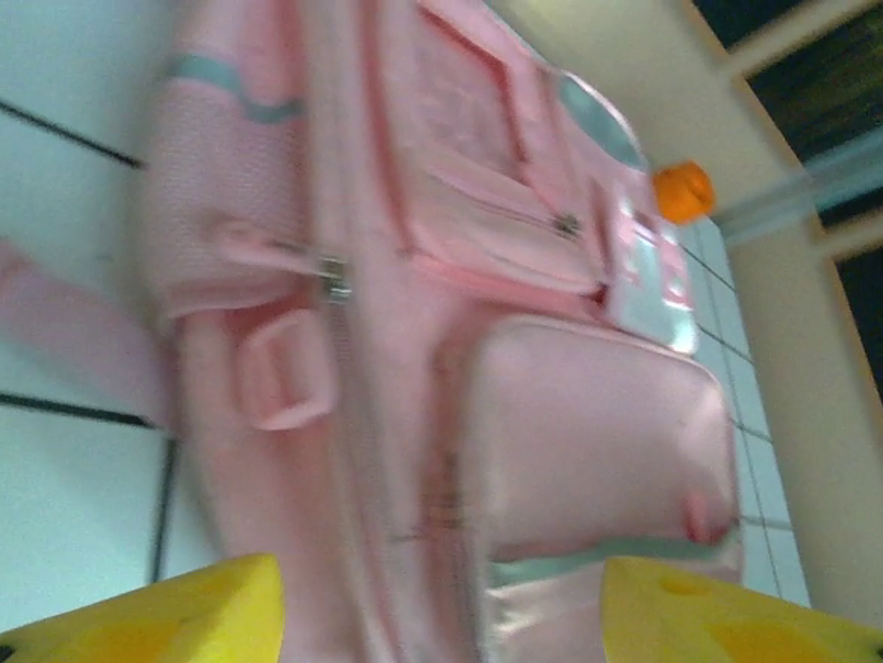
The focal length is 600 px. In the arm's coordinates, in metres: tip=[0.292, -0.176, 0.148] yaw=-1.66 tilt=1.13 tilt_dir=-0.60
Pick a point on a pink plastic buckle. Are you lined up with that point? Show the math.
Pink plastic buckle: pixel (288, 371)
Where the gripper would land if lowered straight down: (114, 616)
Gap right in the picture ≈ 0.016 m
Gap up in the picture ≈ 0.069 m
Picture right, in the arm's axes = (cos(yaw), sin(yaw)) = (cos(-1.66), sin(-1.66)) = (-0.089, -0.996)
Picture up, in the arm's axes = (-sin(yaw), cos(yaw)) = (0.996, -0.089)
Move = gap right × picture right + gap up × picture up = 0.016 × (-0.089, -0.996) + 0.069 × (0.996, -0.089) = (0.067, -0.022) m
Target = tip + move = (0.292, -0.176) + (0.067, -0.022) = (0.359, -0.198) m
Distance to move = √(0.067² + (-0.022)²) = 0.071 m
Lined up (within 0.02 m)? 0.071 ≥ 0.02, so no
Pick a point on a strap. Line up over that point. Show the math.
Strap: pixel (43, 311)
Where the gripper would land if lowered straight down: (114, 616)
Gap right in the picture ≈ -0.043 m
Gap up in the picture ≈ 0.088 m
Picture right, in the arm's axes = (cos(yaw), sin(yaw)) = (cos(-1.66), sin(-1.66)) = (-0.089, -0.996)
Picture up, in the arm's axes = (-sin(yaw), cos(yaw)) = (0.996, -0.089)
Move = gap right × picture right + gap up × picture up = -0.043 × (-0.089, -0.996) + 0.088 × (0.996, -0.089) = (0.091, 0.035) m
Target = tip + move = (0.292, -0.176) + (0.091, 0.035) = (0.383, -0.141) m
Distance to move = √(0.091² + 0.035²) = 0.097 m
Lined up before moving (within 0.02 m)? 0.097 ≥ 0.02, so no
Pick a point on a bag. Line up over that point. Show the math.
Bag: pixel (415, 271)
Where the gripper would land if lowered straight down: (114, 616)
Gap right in the picture ≈ 0.051 m
Gap up in the picture ≈ 0.113 m
Picture right, in the arm's axes = (cos(yaw), sin(yaw)) = (cos(-1.66), sin(-1.66)) = (-0.089, -0.996)
Picture up, in the arm's axes = (-sin(yaw), cos(yaw)) = (0.996, -0.089)
Move = gap right × picture right + gap up × picture up = 0.051 × (-0.089, -0.996) + 0.113 × (0.996, -0.089) = (0.108, -0.061) m
Target = tip + move = (0.292, -0.176) + (0.108, -0.061) = (0.400, -0.237) m
Distance to move = √(0.108² + (-0.061)²) = 0.124 m
Lined up before moving (within 0.02 m)? 0.124 ≥ 0.02, so no
